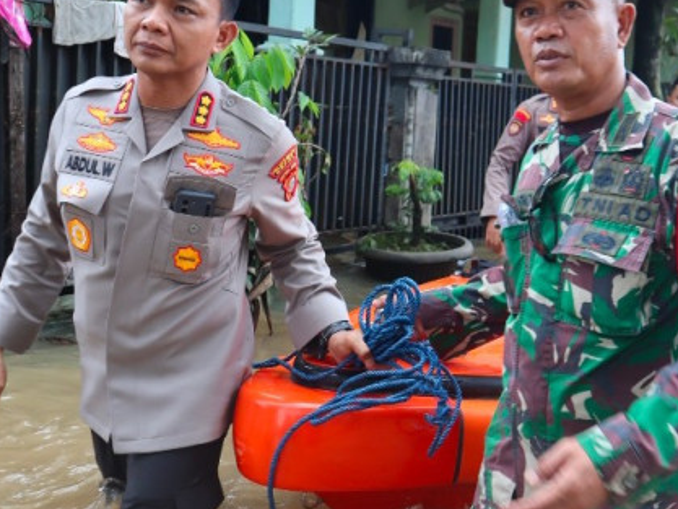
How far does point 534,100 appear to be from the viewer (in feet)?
18.0

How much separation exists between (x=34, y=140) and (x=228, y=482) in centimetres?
268

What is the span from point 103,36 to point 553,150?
417cm

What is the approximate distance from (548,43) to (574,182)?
275 mm

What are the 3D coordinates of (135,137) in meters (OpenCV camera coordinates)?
(-0.51, -0.29, 2.51)

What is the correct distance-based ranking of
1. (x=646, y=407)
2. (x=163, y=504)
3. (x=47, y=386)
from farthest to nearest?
(x=47, y=386) > (x=163, y=504) > (x=646, y=407)

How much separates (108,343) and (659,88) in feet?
32.7

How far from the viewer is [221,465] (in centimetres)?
382

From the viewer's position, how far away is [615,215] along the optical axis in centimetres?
179

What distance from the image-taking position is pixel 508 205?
6.82 ft

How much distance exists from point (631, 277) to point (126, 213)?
1283mm

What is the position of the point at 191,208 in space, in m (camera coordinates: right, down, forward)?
(-0.37, -0.11, 2.48)

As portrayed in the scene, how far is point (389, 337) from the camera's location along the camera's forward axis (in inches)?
103

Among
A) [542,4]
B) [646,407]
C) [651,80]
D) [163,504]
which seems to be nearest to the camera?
[646,407]

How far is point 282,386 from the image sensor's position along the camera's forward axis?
2.66 metres

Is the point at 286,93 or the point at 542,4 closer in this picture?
the point at 542,4

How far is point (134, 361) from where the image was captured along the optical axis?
8.33ft

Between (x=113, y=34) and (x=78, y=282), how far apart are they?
11.1ft

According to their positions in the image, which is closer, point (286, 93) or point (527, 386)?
point (527, 386)

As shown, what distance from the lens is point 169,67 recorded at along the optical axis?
96.5 inches

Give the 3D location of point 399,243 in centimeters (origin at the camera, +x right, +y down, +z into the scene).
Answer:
(46, -9, 745)

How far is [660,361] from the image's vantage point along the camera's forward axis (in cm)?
183
